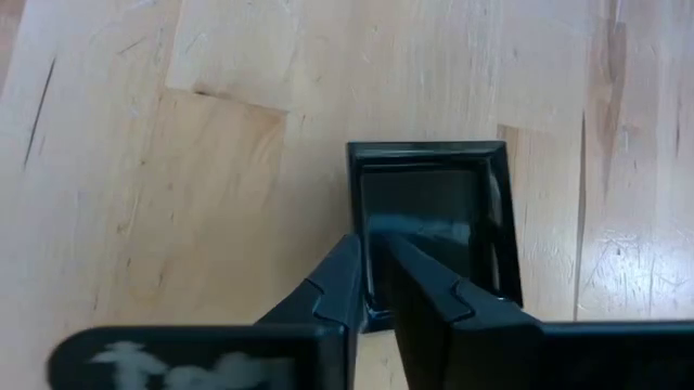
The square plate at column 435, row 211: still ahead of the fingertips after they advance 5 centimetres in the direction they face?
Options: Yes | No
No
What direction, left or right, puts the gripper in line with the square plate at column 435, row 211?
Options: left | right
right
